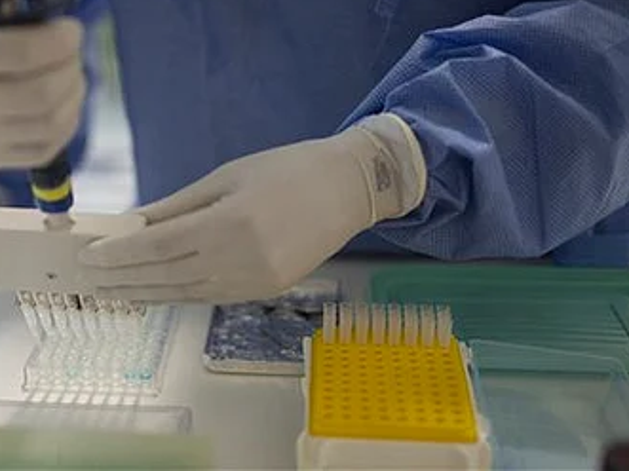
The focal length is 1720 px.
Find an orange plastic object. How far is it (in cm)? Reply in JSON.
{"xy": [390, 392], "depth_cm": 90.1}
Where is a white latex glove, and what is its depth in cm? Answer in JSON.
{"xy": [263, 221], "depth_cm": 90.7}
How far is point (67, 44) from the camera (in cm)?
80.5
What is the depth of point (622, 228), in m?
1.13
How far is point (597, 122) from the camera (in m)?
0.96
